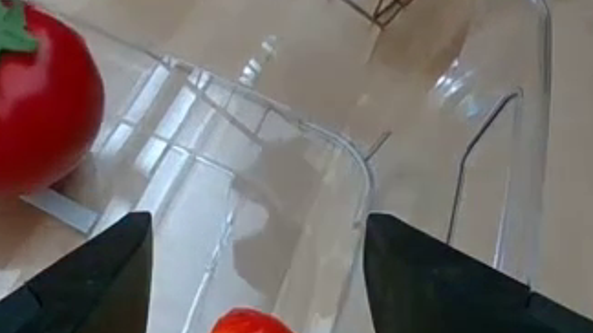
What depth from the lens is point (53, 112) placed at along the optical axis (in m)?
0.182

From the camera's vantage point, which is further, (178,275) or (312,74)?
(312,74)

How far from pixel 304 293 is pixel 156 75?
119mm

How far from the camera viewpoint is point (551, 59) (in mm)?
354

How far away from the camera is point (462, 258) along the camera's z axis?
0.297ft

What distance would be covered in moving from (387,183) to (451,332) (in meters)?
0.198

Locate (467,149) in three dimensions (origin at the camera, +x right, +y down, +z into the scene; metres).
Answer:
(0.081, -0.009, 0.302)

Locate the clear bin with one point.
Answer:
(451, 75)

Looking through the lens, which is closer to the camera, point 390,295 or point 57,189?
point 390,295

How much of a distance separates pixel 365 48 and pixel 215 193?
0.407 feet

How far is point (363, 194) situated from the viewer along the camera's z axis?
27.1 cm

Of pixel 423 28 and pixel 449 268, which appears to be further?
pixel 423 28

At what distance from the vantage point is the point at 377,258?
0.103 m

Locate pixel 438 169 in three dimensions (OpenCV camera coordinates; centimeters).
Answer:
(6.5, 0.1, 29.1)

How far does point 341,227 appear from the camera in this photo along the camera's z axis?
0.258 m

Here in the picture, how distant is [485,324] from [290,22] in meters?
0.260

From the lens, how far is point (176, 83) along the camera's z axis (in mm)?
272

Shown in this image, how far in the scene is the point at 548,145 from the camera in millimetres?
319
